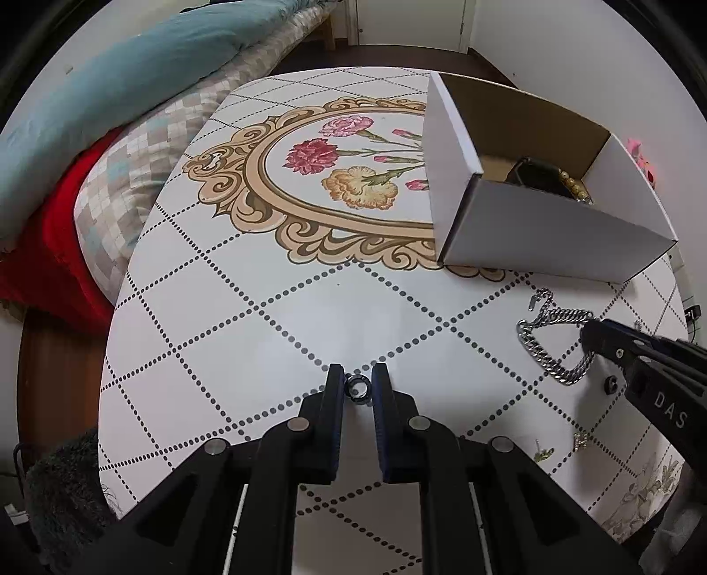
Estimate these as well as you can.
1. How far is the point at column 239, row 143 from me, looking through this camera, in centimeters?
21.0 centimeters
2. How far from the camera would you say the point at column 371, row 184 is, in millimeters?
177 millimeters
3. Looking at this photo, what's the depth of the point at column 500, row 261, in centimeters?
13.8 centimeters
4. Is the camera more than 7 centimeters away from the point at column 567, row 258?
Yes
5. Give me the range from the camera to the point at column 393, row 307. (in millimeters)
144 millimeters
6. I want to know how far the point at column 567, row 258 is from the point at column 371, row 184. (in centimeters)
13.9 centimeters
